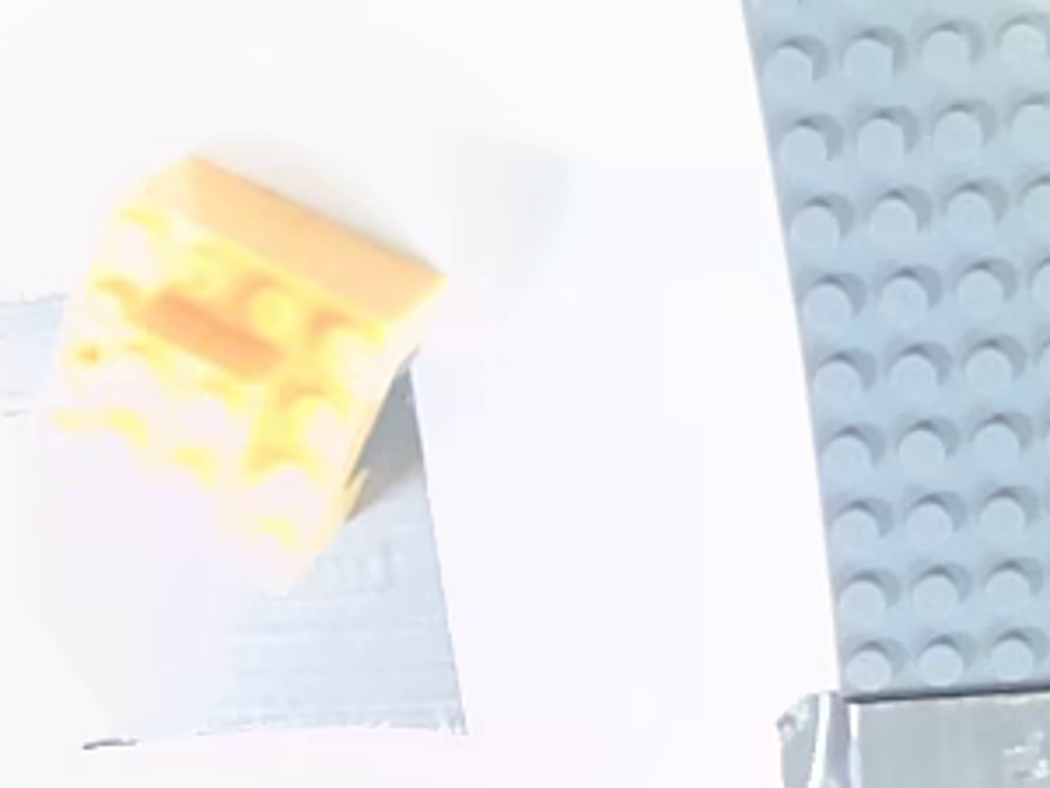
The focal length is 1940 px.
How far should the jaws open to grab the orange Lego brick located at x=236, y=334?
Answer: 3.2 cm
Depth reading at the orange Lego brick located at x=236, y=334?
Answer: 19.4 cm
